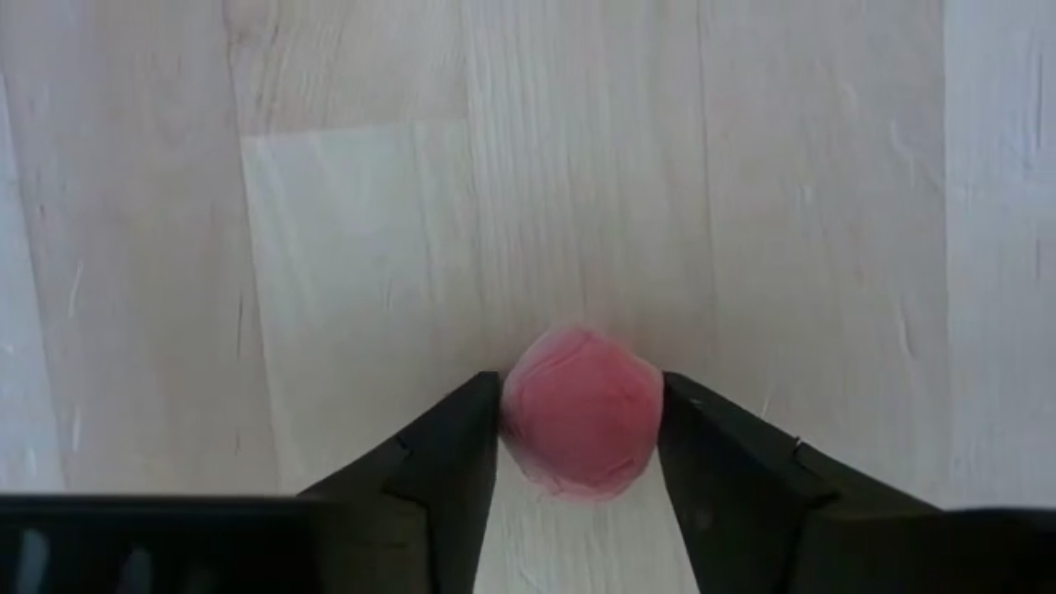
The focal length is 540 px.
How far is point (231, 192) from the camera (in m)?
0.109
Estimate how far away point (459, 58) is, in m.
0.105
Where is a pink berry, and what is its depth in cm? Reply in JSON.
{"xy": [581, 410], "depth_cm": 9.0}
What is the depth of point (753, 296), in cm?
10.6
